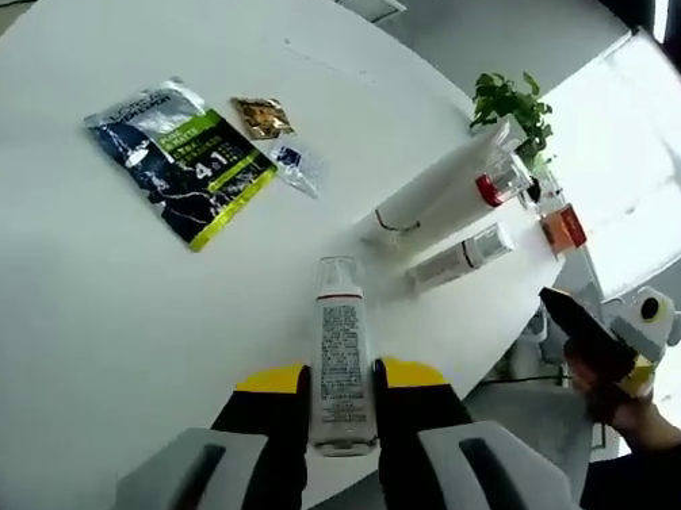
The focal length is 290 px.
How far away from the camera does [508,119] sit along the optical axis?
0.166 metres

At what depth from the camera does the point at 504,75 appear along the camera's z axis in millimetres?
1954

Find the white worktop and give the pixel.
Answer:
(64, 287)

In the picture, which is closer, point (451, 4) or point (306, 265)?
point (306, 265)

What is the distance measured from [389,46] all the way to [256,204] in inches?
36.28

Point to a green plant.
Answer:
(511, 107)

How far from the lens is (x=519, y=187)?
0.233 m

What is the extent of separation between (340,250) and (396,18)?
3.762 m

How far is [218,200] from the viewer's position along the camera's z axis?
21.5cm

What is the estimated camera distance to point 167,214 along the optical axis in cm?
18.3

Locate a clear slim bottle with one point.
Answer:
(337, 353)

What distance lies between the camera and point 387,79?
59.8 centimetres

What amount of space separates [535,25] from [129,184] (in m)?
3.200

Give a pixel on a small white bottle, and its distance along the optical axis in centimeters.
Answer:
[459, 259], 26.1 centimeters

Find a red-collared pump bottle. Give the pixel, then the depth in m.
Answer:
(500,186), 0.241 m

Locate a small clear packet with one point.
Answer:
(295,164)

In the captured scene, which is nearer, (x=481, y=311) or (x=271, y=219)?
(x=271, y=219)

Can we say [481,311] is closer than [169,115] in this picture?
No

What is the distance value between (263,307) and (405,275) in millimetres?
178

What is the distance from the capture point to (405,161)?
1.457 feet

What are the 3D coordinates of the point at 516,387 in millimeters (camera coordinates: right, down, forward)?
(240, 189, 310)

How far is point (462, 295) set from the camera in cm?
38.9

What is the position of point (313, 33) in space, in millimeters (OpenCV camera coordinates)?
(-59, -472, 477)
